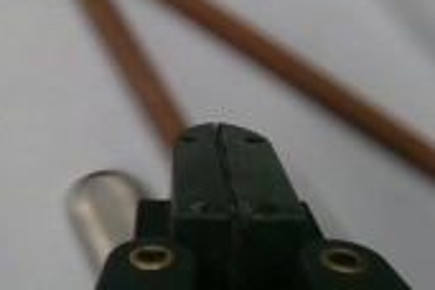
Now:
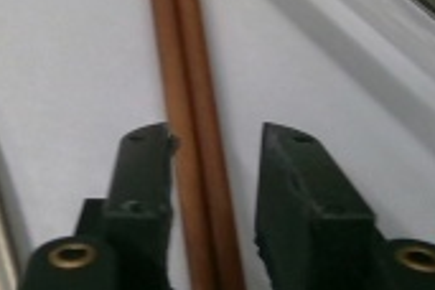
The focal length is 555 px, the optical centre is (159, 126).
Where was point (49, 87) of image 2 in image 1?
hidden
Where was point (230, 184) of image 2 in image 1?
out of view
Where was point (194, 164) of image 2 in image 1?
out of view
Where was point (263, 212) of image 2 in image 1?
on the gripper
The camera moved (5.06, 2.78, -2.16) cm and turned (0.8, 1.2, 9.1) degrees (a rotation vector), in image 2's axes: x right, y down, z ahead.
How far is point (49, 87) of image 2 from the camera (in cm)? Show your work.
In image 1: hidden, so can't triangulate
Estimated depth ~ 15.5 cm
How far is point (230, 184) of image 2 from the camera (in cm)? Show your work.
In image 1: out of view, so can't triangulate
Estimated depth ~ 13.7 cm
